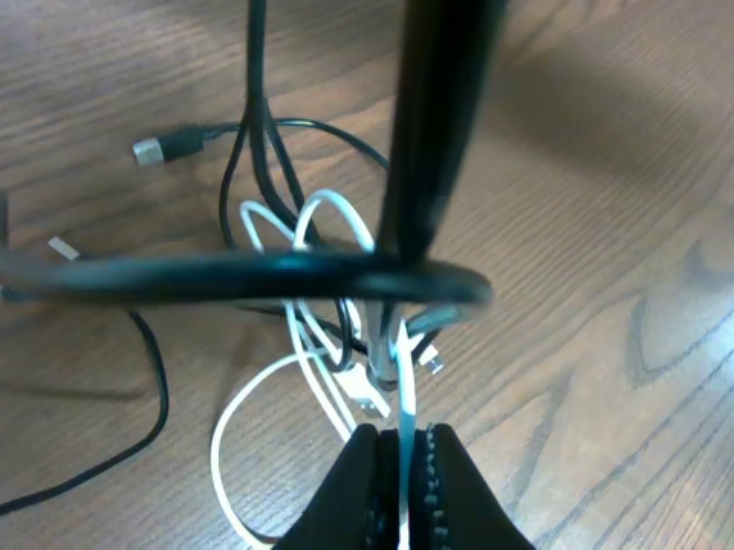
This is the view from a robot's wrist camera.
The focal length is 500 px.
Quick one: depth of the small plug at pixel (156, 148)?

10.4 in

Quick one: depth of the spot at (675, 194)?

13.9 in

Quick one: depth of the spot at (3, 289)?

9.0 in

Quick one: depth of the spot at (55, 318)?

9.1 in

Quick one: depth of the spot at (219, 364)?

9.5 in

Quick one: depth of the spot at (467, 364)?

10.8 in

